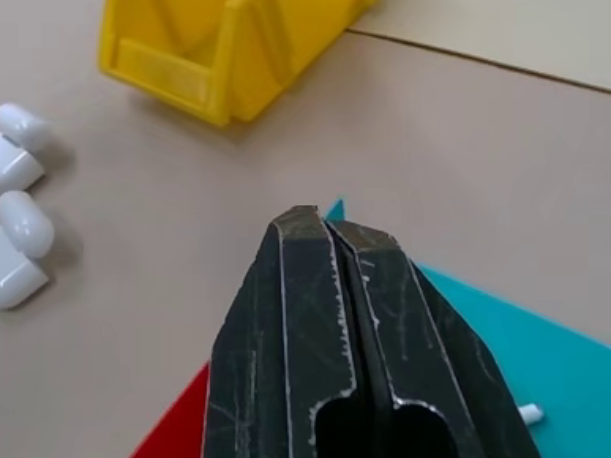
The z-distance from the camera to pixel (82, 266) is 33.6 cm.
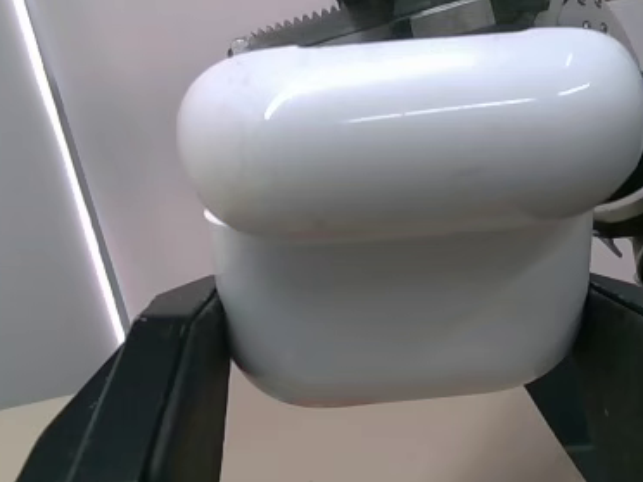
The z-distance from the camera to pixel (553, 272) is 8.4 cm.
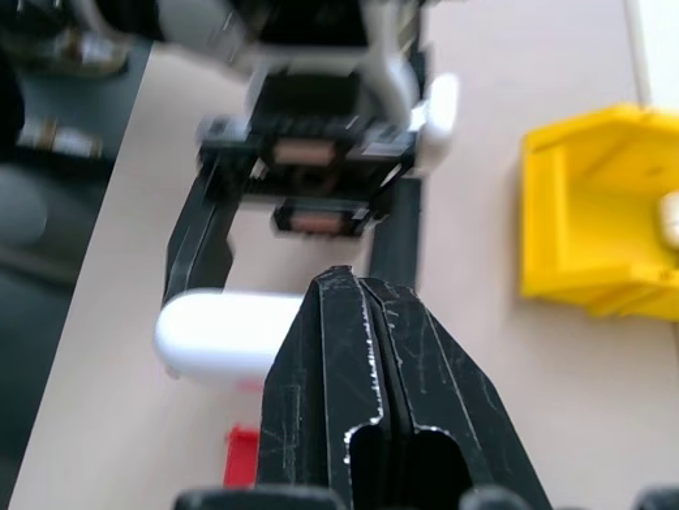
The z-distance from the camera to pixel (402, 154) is 16.8 cm.
